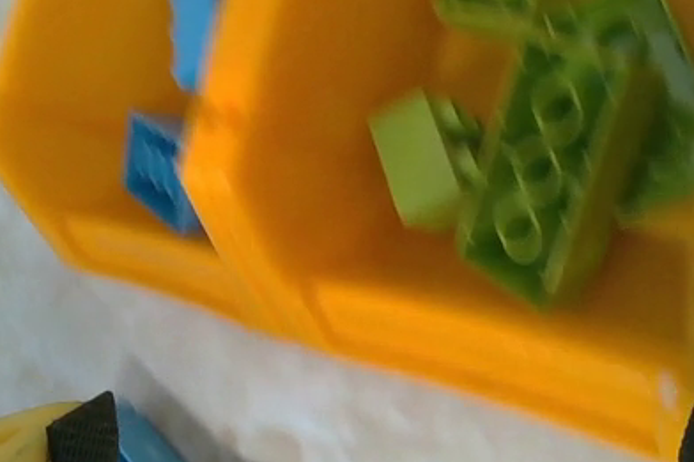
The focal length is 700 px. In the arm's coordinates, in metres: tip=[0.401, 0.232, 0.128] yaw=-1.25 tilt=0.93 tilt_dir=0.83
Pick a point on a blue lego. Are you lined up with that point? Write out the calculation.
Blue lego: at (154, 135)
Spot straight below the gripper: (579, 423)
Error right in the picture ≈ -0.153 m
Error up in the picture ≈ 0.100 m
Picture right, in the arm's axes = (cos(yaw), sin(yaw)) = (cos(-1.25), sin(-1.25)) = (0.315, -0.949)
Picture up, in the arm's axes = (-sin(yaw), cos(yaw)) = (0.949, 0.315)
Move = error right * picture right + error up * picture up = -0.153 * (0.315, -0.949) + 0.100 * (0.949, 0.315) = (0.047, 0.177) m
New position = tip + move = (0.401, 0.232) + (0.047, 0.177) = (0.448, 0.409) m
Distance to move = sqrt(0.047^2 + 0.177^2) = 0.183 m
Lined up (within 0.02 m)? 0.183 >= 0.02, so no
